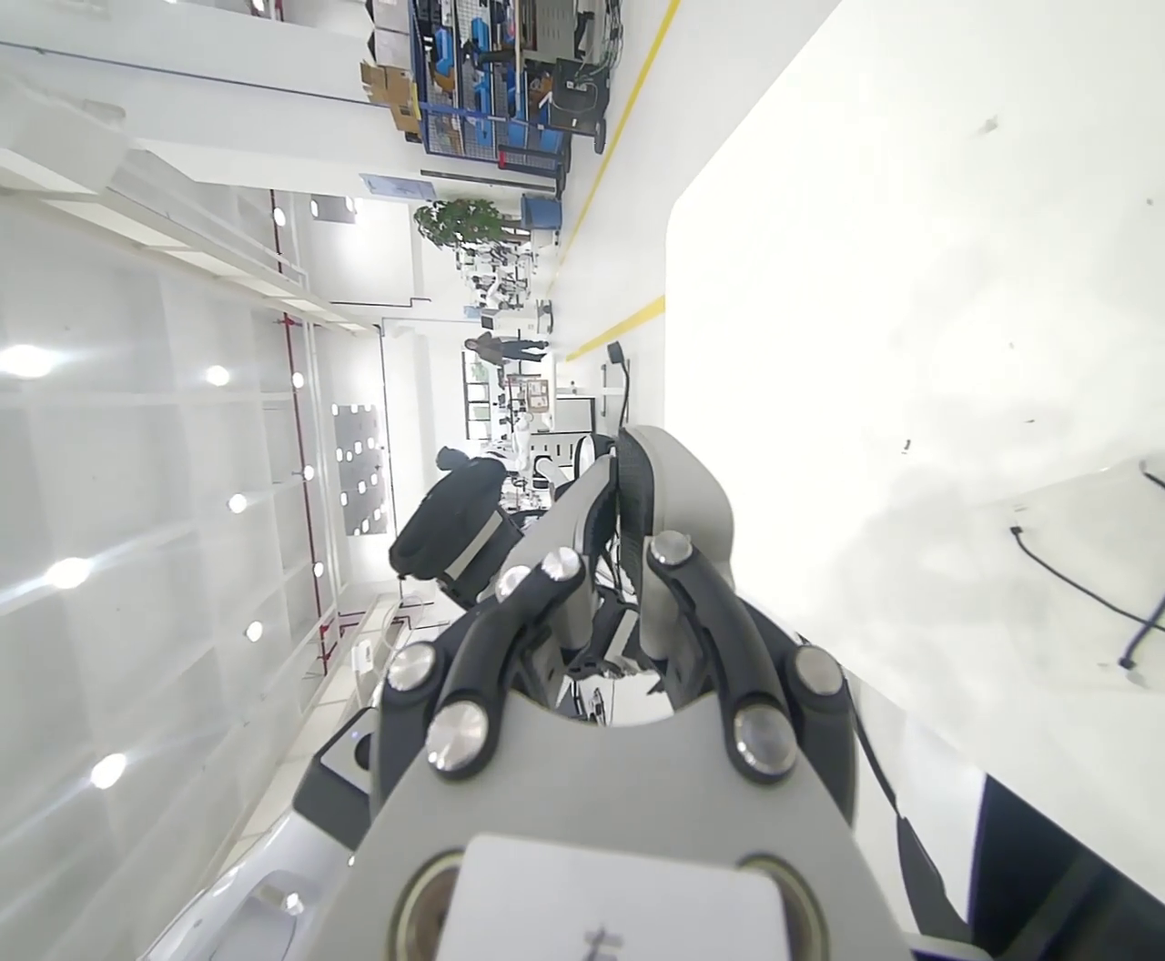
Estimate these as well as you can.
- how long is the potted plant
[A] 3 ft
[B] 6 ft
- [A]
